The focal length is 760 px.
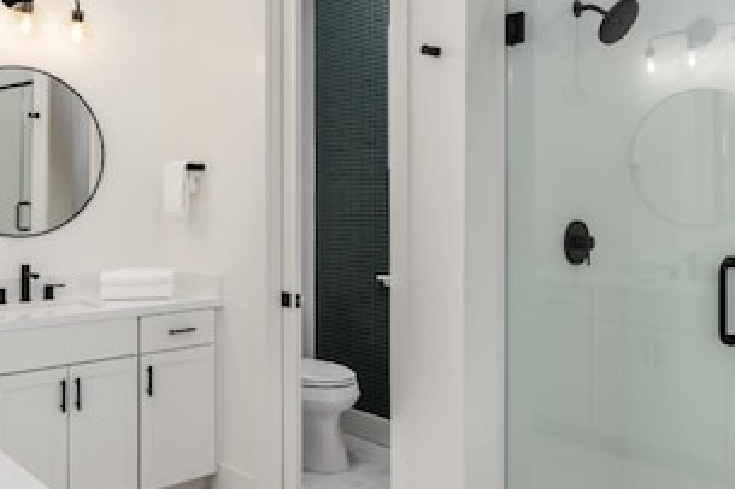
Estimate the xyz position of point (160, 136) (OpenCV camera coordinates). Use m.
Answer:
(-1.00, -0.52, 3.60)

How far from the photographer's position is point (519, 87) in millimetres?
2443

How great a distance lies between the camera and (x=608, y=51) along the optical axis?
2.37 metres

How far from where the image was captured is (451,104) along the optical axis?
2.33 meters

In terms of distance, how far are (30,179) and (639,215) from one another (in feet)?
8.03

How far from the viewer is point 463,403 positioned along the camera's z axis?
234 centimetres

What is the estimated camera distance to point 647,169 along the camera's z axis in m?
2.37

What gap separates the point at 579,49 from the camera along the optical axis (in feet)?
7.87

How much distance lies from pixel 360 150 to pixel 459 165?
1.72 m

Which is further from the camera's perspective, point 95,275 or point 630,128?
point 95,275

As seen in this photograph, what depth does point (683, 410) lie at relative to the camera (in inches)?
92.8

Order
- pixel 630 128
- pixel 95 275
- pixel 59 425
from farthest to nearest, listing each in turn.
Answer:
pixel 95 275 → pixel 59 425 → pixel 630 128

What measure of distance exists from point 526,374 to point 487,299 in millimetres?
286

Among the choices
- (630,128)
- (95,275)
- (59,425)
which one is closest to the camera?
(630,128)

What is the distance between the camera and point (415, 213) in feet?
8.03

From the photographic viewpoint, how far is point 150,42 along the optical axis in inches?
140

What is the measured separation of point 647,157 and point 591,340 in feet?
1.97

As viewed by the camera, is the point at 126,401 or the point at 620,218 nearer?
the point at 620,218

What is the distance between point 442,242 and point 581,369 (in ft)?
2.05

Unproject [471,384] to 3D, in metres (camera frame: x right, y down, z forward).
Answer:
(0.31, 0.42, 2.35)

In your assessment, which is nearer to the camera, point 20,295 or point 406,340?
point 406,340

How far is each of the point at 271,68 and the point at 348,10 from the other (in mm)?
1190

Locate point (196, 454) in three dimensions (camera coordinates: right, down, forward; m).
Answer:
(-0.73, 0.89, 3.22)
